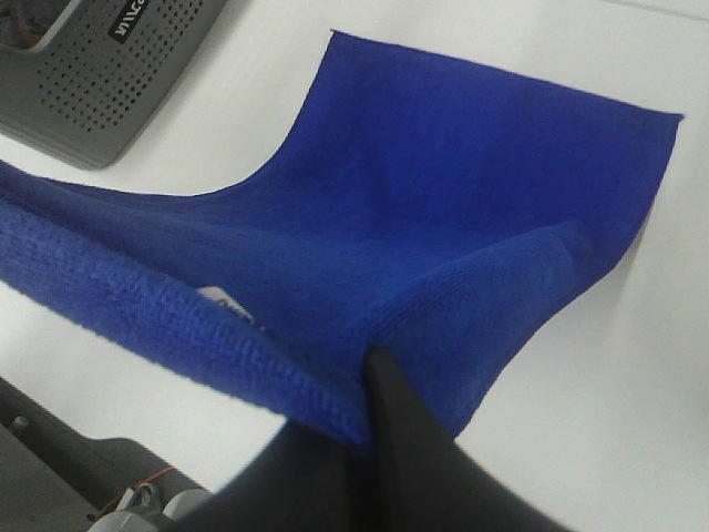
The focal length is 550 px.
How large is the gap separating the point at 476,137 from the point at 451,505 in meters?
0.455

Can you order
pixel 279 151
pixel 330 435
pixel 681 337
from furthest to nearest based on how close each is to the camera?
1. pixel 279 151
2. pixel 681 337
3. pixel 330 435

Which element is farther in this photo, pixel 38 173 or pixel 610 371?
pixel 38 173

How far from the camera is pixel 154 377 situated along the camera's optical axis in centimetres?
53.9

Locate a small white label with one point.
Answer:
[226, 303]

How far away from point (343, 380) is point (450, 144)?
42.0 cm

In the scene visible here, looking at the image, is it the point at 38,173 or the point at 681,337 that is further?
the point at 38,173

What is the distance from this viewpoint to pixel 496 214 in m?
0.466

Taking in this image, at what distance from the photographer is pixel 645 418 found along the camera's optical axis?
0.420 m

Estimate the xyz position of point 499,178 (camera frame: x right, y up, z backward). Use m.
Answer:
(0.123, 0.058, -0.475)

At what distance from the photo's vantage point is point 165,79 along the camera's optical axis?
610 millimetres

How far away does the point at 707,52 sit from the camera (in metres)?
0.468

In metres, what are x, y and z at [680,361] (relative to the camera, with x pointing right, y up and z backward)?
(0.246, -0.087, -0.422)

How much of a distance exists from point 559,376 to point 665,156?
7.77 inches

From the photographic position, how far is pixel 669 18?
0.483 meters

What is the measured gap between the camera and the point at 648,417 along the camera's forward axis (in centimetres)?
41.9

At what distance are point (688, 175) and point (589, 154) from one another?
0.077 m

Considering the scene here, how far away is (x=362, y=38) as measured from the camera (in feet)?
1.831

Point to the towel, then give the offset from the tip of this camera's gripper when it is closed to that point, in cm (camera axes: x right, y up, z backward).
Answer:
(465,177), offset (9.6, 9.1, -36.2)
